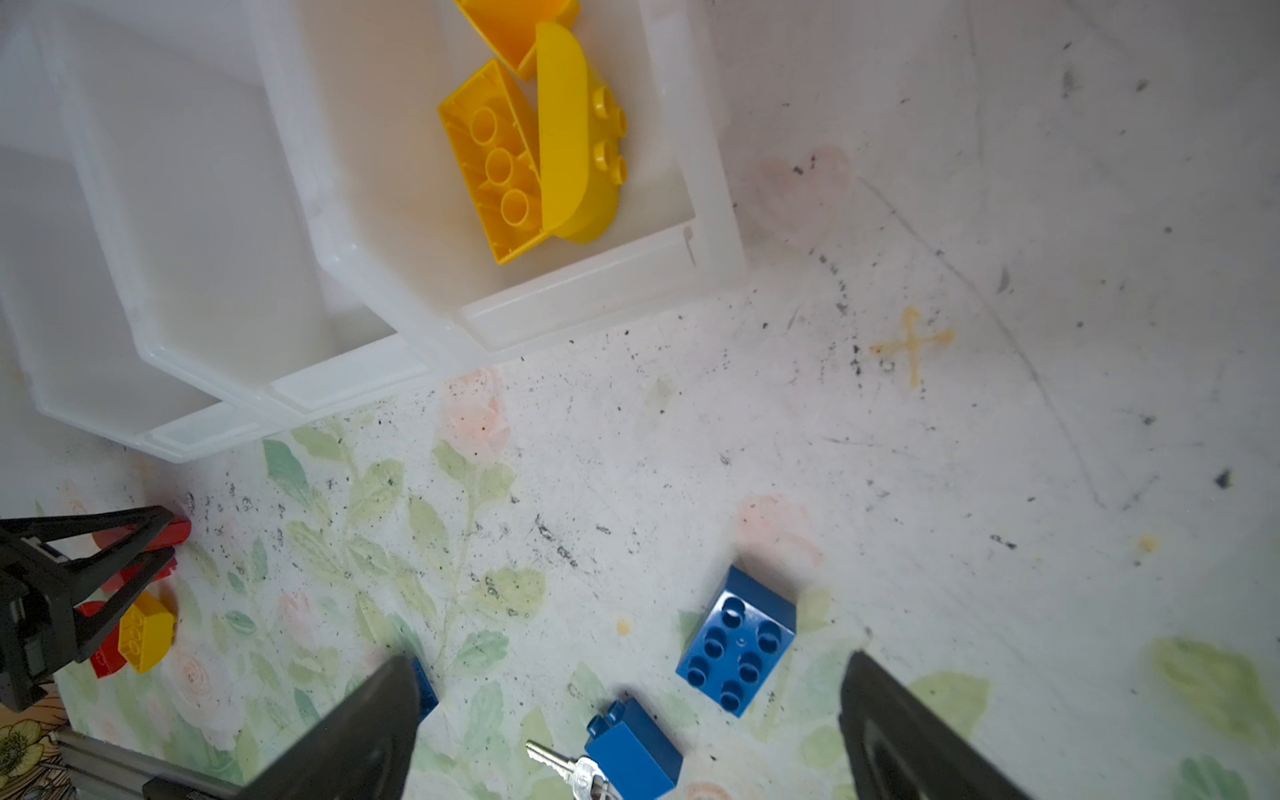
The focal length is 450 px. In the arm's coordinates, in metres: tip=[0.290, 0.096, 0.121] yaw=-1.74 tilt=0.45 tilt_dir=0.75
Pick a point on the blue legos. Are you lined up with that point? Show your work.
Blue legos: at (738, 641)
Spot straight below the gripper: (722, 493)
Offset right in the image: about 0.012 m
Offset up in the image: about -0.052 m
Image right, in the arm's axes = (cos(yaw), sin(yaw)) = (cos(-1.74), sin(-1.74)) = (-0.168, -0.986)
Image up, in the arm's axes = (-sin(yaw), cos(yaw)) = (0.986, -0.168)
Move = offset right * image right + offset up * image up = 0.012 * (-0.168, -0.986) + (-0.052) * (0.986, -0.168) = (-0.053, -0.003) m
New position = tip + move = (0.290, 0.096) + (-0.053, -0.003) = (0.237, 0.093) m
Length of the move = sqrt((-0.053)^2 + (-0.003)^2) = 0.053 m
Lined up (within 0.02 m)? 0.053 >= 0.02, so no
